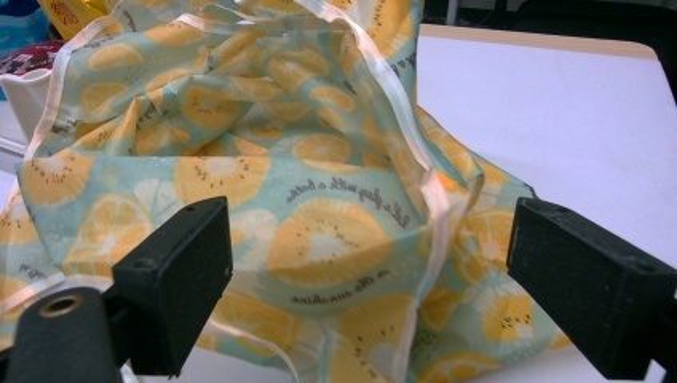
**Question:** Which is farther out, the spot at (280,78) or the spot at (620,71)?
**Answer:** the spot at (620,71)

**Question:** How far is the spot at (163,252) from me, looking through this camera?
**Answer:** 2.7 inches

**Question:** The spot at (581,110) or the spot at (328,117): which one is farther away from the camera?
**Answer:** the spot at (581,110)

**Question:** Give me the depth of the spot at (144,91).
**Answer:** 10.3 inches

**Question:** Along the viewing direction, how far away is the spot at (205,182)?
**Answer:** 6.4 inches

